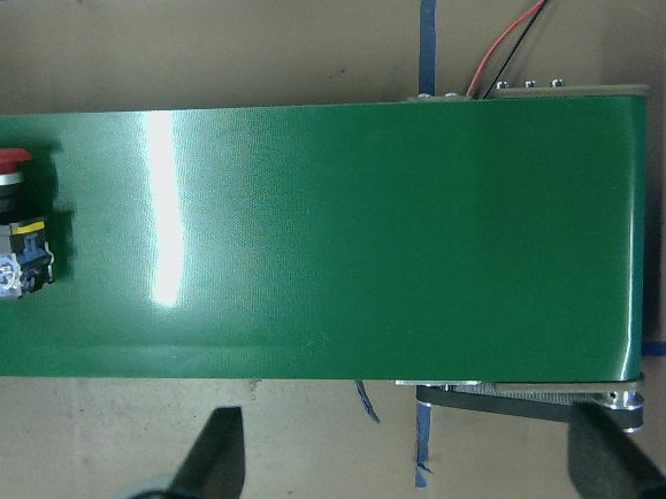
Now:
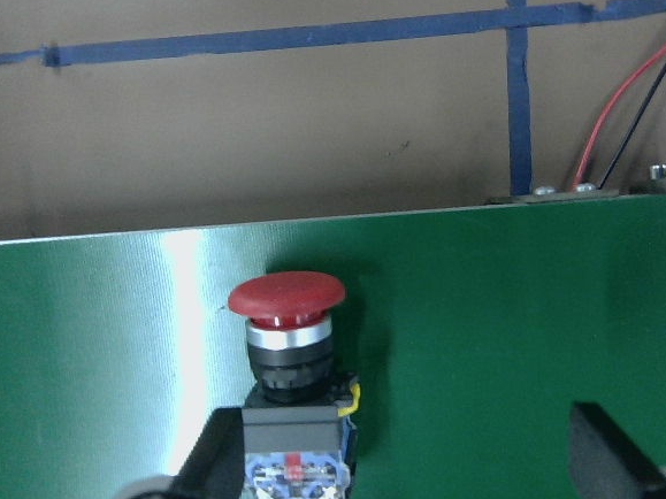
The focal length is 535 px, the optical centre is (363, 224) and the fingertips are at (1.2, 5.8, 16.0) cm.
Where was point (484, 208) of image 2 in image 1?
[378, 104]
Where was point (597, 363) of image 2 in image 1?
[451, 219]
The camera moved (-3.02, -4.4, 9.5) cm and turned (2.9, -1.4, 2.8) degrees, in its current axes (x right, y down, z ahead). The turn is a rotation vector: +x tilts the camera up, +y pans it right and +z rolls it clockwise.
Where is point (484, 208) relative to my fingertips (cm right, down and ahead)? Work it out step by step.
Same point in image 1: (378, 104)
Lens distortion: small
With the camera's turn undone = (378, 104) rotated by (-2.9, 1.4, -2.8) degrees = (386, 131)
Shift in x = 386 - 484 = -98 px
Pixels from centre = 386 - 363 = 23 px
Depth = (focal length * move right - pixels from centre * move ahead) / shift = (535 * (-3.02) - 23 * 9.5) / (-98) = (-1615.7 - 218.5) / (-98) = -1834.2 / (-98) = 18.7 cm
Right of the camera = (x - centre x) * depth / focal length = (484 - 363) * 18.7 / 535 = 4.2 cm
Down from the camera = (y - centre y) * depth / focal length = (208 - 224) * 18.7 / 535 = -0.6 cm
Offset = (right, down, depth) - fingertips = (4.2, -0.6, 18.7) - (1.2, 5.8, 16.0) = (3.0, -6.4, 2.7) cm
Between the fingers? no
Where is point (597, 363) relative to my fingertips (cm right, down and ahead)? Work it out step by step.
Same point in image 1: (451, 219)
Lens distortion: small
With the camera's turn undone = (451, 219) rotated by (-2.9, 1.4, -2.8) degrees = (465, 241)
Shift in x = 465 - 597 = -132 px
Pixels from centre = 465 - 363 = 102 px
Depth = (focal length * move right - pixels from centre * move ahead) / shift = (535 * (-3.02) - 102 * 9.5) / (-132) = (-1615.7 - 969) / (-132) = -2584.7 / (-132) = 19.6 cm
Right of the camera = (x - centre x) * depth / focal length = (597 - 363) * 19.6 / 535 = 8.6 cm
Down from the camera = (y - centre y) * depth / focal length = (363 - 224) * 19.6 / 535 = 5.1 cm
Offset = (right, down, depth) - fingertips = (8.6, 5.1, 19.6) - (1.2, 5.8, 16.0) = (7.4, -0.7, 3.6) cm
Between the fingers? no
